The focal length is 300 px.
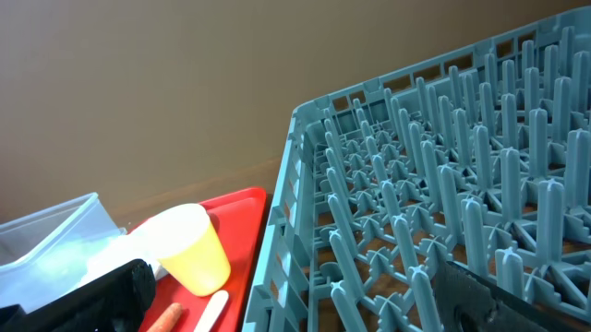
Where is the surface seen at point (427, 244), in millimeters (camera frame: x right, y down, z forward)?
(129, 77, 287)

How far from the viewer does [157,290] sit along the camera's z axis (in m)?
0.413

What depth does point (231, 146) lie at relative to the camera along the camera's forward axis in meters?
0.647

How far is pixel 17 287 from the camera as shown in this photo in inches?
17.43

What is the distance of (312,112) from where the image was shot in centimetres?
56.8

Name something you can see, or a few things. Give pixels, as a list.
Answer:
- rack (443,213)

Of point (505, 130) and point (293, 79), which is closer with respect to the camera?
point (505, 130)

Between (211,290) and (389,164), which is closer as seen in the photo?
(211,290)

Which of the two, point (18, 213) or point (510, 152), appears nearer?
point (510, 152)

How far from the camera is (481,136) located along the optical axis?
30.4cm

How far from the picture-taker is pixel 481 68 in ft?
1.657

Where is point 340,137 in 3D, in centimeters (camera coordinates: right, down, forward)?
(8.9, -5.1, 56.3)

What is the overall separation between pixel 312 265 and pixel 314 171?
7.65 inches

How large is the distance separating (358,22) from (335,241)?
0.415m

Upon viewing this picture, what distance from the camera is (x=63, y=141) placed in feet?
2.187

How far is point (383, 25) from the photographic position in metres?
0.513

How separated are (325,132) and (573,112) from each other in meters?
0.350

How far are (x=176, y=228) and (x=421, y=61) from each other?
490 mm
